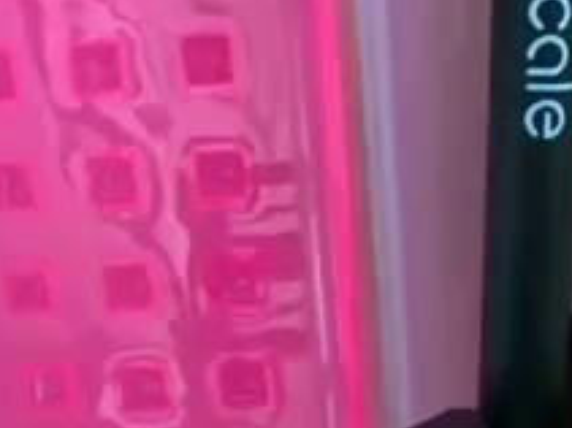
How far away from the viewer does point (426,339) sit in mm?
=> approximately 128 millimetres
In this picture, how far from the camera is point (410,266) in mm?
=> approximately 131 millimetres
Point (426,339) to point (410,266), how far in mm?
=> approximately 11 millimetres
